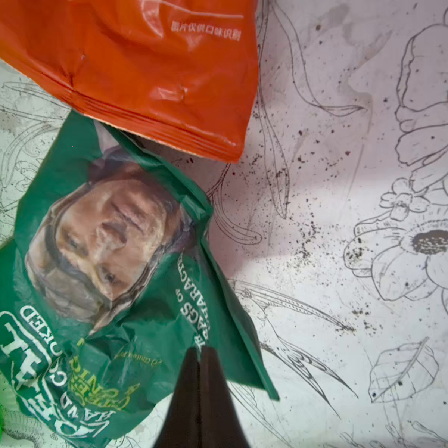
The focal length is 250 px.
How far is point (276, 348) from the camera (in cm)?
18.8
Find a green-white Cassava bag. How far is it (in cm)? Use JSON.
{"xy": [103, 291], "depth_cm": 15.0}
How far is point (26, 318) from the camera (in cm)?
19.0
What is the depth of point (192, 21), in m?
0.115
